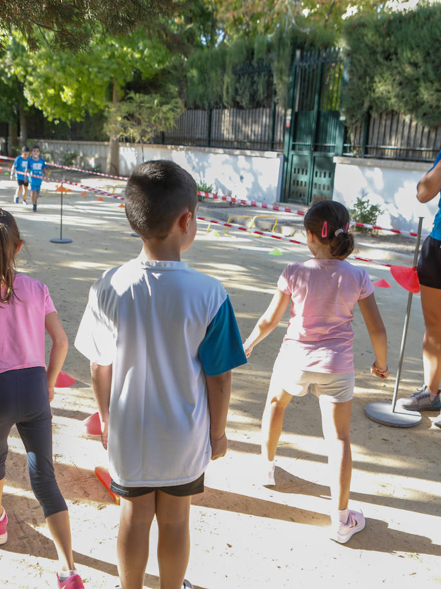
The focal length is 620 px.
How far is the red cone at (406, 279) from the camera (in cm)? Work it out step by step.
Edge pixels: (391, 274), (417, 274)
Real size ≈ 17.7 cm
Size in the image = 417 − 391 = 26 px
Depth = focal length × real size ÷ size in the image = 620 × 17.7 ÷ 26 = 422.1 cm
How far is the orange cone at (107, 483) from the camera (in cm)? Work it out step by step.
Edge pixels: (99, 466), (119, 505)
Real size ≈ 24.1 cm
Size in the image = √((119 − 99)² + (505 − 466)²) = 44 px
Depth = focal length × real size ÷ size in the image = 620 × 24.1 ÷ 44 = 339.6 cm
